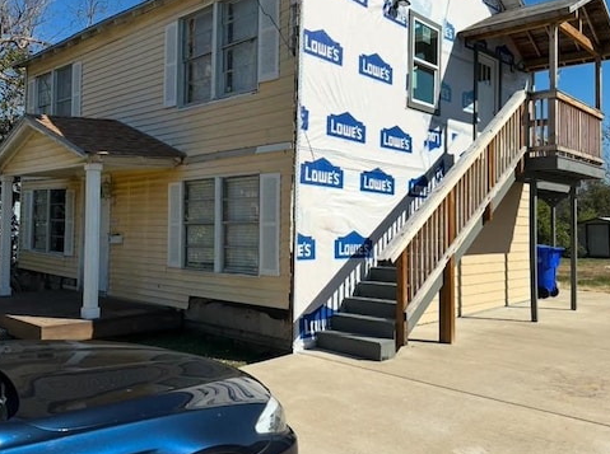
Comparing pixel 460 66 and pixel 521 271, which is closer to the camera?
pixel 460 66

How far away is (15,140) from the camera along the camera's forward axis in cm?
1001

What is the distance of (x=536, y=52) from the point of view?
11829 millimetres

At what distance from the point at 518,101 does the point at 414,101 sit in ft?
5.47

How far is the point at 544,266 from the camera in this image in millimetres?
12798

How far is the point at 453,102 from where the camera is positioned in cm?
1002

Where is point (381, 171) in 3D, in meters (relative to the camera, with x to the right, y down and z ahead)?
(1.14, -0.84, 8.44)

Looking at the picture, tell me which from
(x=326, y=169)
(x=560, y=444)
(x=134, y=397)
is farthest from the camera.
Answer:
(x=326, y=169)

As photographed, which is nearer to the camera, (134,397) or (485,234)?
(134,397)

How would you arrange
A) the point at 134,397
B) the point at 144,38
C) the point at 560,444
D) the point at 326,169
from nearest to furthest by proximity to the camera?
the point at 134,397 < the point at 560,444 < the point at 326,169 < the point at 144,38

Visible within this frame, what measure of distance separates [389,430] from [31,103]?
1220cm

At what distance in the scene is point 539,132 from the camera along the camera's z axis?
31.3 ft

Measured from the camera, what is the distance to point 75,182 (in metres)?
11.4

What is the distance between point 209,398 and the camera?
2.63 m

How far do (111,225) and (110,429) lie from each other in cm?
873

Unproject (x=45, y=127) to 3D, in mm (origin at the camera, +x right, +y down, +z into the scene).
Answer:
(-4036, -1545, 8735)

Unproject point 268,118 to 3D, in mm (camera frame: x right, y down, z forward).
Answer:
(-496, -1451, 7547)

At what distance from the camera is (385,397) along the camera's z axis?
5.29 meters

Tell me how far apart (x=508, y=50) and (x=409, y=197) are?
15.7 ft

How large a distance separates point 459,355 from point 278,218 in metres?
2.80

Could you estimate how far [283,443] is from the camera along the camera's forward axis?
274cm

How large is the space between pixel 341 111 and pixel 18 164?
639cm

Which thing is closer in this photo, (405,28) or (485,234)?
(405,28)
